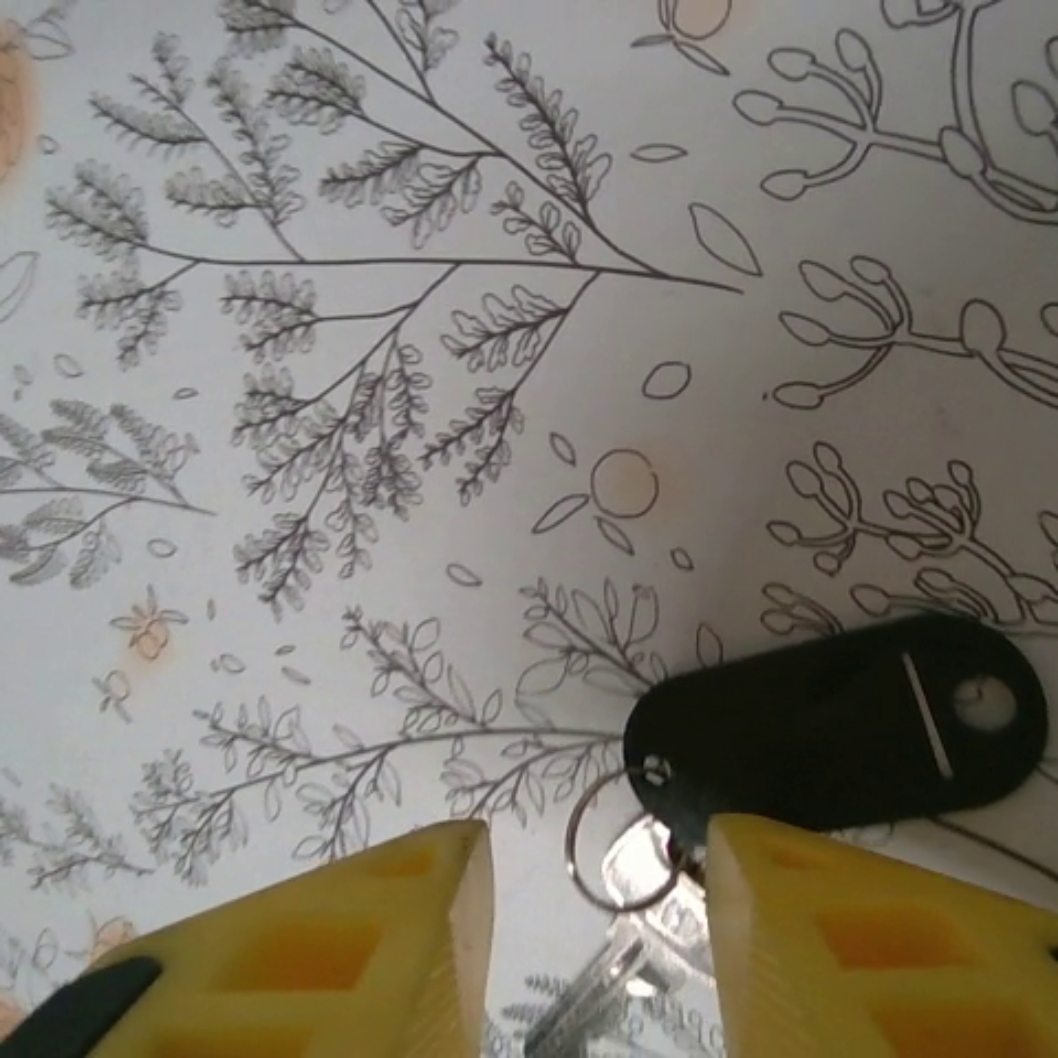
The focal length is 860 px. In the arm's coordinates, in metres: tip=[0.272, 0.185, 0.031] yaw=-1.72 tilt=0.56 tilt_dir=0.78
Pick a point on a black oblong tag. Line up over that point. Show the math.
Black oblong tag: at (887, 721)
Where the gripper would land: (666, 788)
Offset right in the picture ≈ 0.027 m
Offset up in the picture ≈ 0.013 m
Picture right, in the arm's axes = (cos(yaw), sin(yaw)) = (cos(-1.72), sin(-1.72)) = (-0.149, -0.989)
Picture up, in the arm's axes = (-sin(yaw), cos(yaw)) = (0.989, -0.149)
Move = offset right × picture right + offset up × picture up = 0.027 × (-0.149, -0.989) + 0.013 × (0.989, -0.149) = (0.009, -0.029) m
Target = tip + move = (0.272, 0.185) + (0.009, -0.029) = (0.281, 0.156) m
Length of the move = √(0.009² + (-0.029)²) = 0.030 m
Lined up before the move (within 0.02 m)? 0.030 ≥ 0.02, so no
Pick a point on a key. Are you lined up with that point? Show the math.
Key: at (657, 946)
Where the gripper would land: (666, 788)
Offset right in the picture ≈ -0.002 m
Offset up in the picture ≈ -0.022 m
Picture right, in the arm's axes = (cos(yaw), sin(yaw)) = (cos(-1.72), sin(-1.72)) = (-0.149, -0.989)
Picture up, in the arm's axes = (-sin(yaw), cos(yaw)) = (0.989, -0.149)
Move = offset right × picture right + offset up × picture up = -0.002 × (-0.149, -0.989) + (-0.022) × (0.989, -0.149) = (-0.021, 0.005) m
Target = tip + move = (0.272, 0.185) + (-0.021, 0.005) = (0.251, 0.190) m
Length of the move = √((-0.021)² + 0.005²) = 0.022 m
Lined up (within 0.02 m)? 0.022 ≥ 0.02, so no
